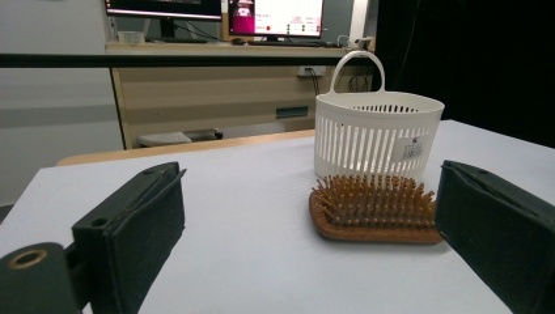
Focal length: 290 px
[request] Say the depth of the surface at [75, 100]. Use inches. A rough figure will do. Leave out the unit.
[reply] 47
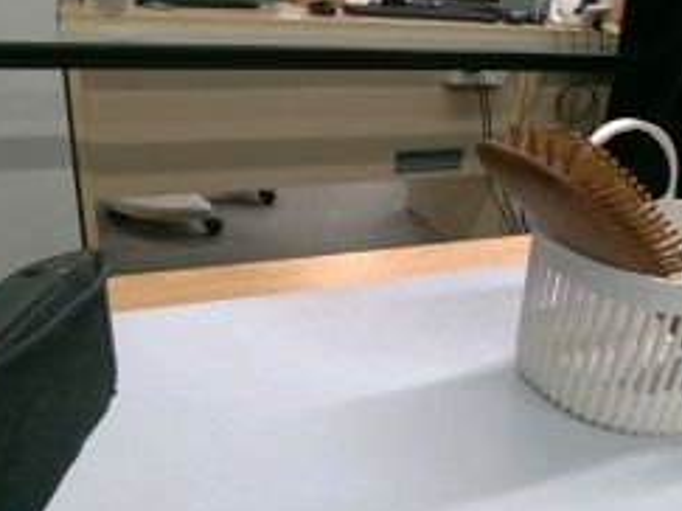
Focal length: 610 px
[request] Say the depth of the small white slatted basket located at [607, 329]. Use inches. A rough figure will do. Leave out the unit.
[reply] 13
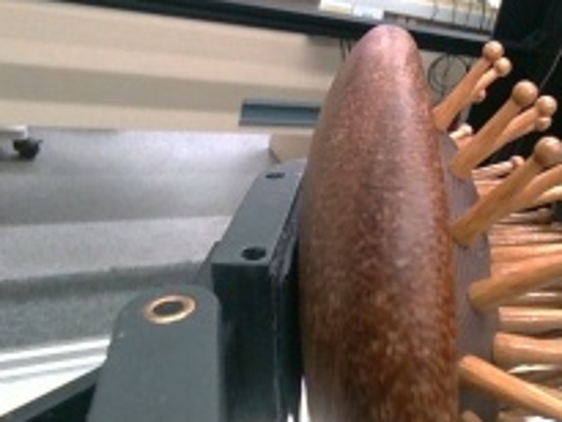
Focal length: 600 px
[request] Say the depth of the surface at [193, 269]. Use inches. A rough figure will do. Leave out the unit.
[reply] 59
